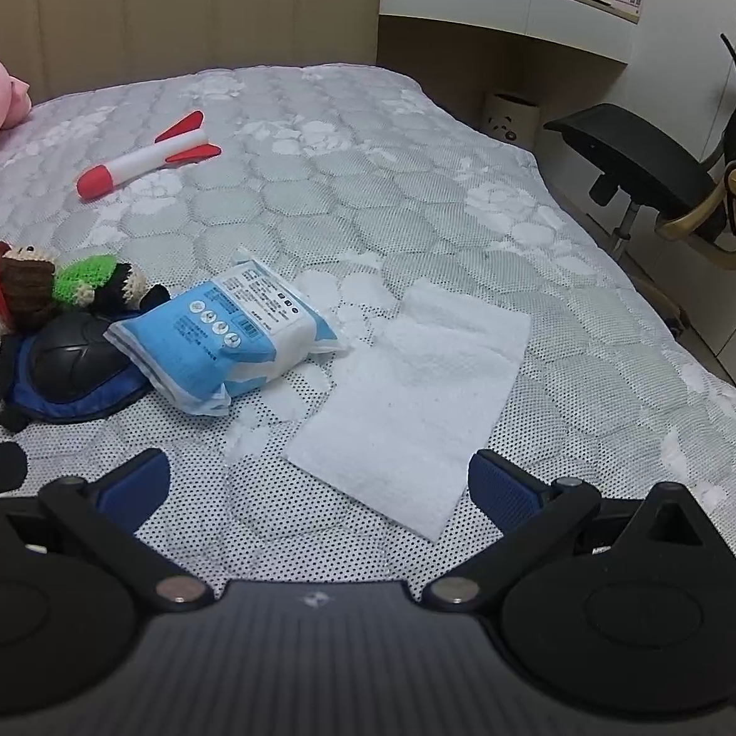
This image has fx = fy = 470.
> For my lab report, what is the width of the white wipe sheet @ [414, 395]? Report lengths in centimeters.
Best guess: 10.6 cm.
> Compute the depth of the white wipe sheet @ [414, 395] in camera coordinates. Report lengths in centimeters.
Roughly 28.5 cm.
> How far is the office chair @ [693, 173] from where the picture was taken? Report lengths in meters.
It's 0.738 m away.
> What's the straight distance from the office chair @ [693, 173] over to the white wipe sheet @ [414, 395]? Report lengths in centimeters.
Just about 99.0 cm.
